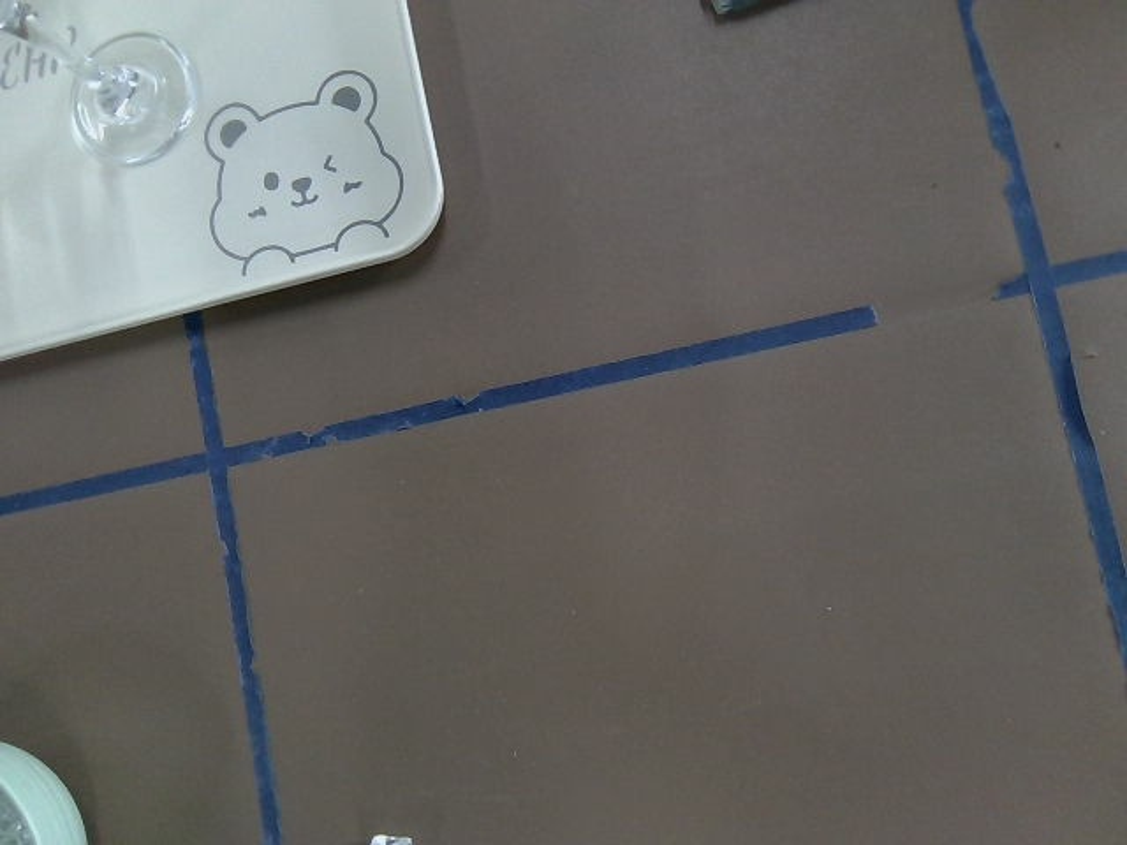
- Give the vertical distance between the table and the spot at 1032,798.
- about 0 millimeters
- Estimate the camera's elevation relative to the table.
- about 382 millimeters
